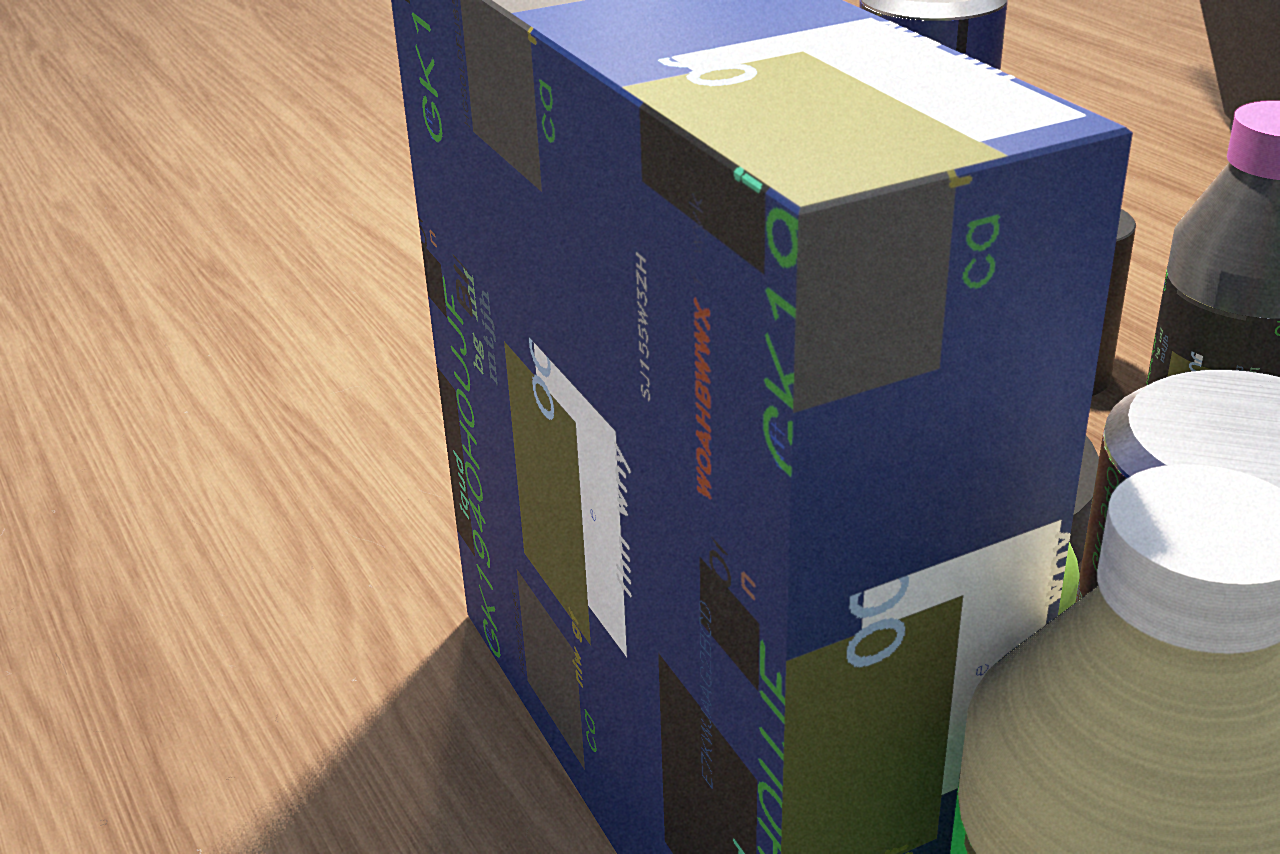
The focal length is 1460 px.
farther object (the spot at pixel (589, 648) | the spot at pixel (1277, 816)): The spot at pixel (589, 648)
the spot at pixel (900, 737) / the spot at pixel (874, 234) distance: 10.4 centimetres
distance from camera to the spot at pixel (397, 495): 50.3 centimetres
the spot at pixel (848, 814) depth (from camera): 27.0 centimetres
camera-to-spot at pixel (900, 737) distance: 26.6 centimetres
